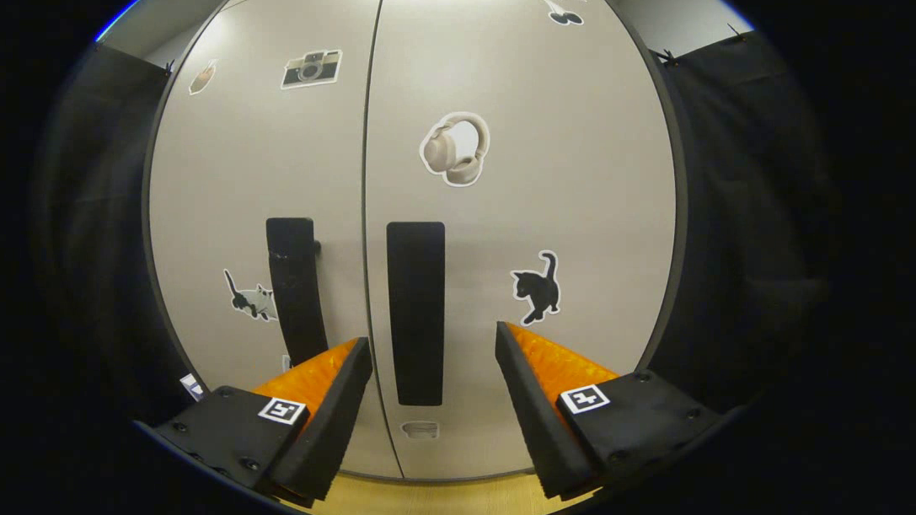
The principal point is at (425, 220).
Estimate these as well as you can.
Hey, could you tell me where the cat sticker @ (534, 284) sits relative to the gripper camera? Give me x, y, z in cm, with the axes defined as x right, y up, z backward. [7.9, -5.2, -18.0]
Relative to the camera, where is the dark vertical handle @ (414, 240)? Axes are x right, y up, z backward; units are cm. [-0.6, -1.2, -14.5]
